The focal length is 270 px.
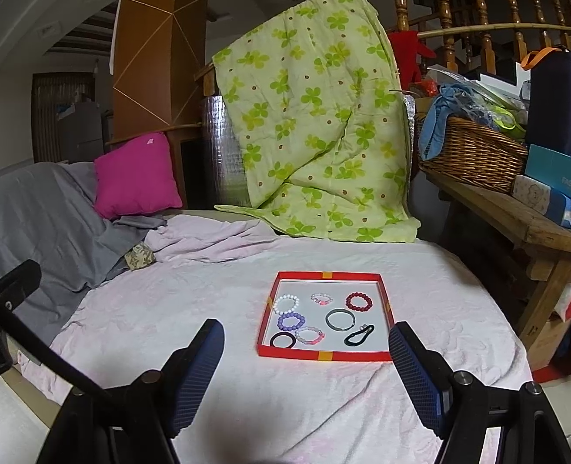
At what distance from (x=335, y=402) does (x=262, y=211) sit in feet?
2.643

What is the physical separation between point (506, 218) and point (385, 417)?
0.512 metres

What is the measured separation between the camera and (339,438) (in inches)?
11.82

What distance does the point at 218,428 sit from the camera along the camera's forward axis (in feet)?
1.066

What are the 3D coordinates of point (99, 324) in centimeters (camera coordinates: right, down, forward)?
(-49.1, 22.7, 54.3)

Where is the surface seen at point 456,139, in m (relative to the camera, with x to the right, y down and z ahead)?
(0.541, -0.309, 0.693)

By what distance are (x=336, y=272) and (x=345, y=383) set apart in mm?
318

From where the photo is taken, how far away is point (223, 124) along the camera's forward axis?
1.229 meters

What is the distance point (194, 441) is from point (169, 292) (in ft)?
1.450

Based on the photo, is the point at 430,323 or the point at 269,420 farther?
the point at 430,323

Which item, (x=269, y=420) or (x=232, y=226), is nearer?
(x=269, y=420)

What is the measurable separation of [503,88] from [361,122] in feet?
2.695

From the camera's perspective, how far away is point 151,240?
2.955 feet

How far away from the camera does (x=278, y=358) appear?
45.7cm

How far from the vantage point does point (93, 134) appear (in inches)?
130.80

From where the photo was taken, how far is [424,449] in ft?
0.857

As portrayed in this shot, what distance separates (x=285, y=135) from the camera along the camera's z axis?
1.109m

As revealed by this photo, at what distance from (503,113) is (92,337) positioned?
53.75 inches

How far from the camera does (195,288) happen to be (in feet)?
2.258

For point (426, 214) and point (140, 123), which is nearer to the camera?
point (140, 123)

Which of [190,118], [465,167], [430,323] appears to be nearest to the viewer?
[430,323]

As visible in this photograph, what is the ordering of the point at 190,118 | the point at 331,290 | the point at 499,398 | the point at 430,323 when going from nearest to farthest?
the point at 499,398 < the point at 430,323 < the point at 331,290 < the point at 190,118

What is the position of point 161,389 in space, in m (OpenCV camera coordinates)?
(-0.042, 0.050, 0.069)
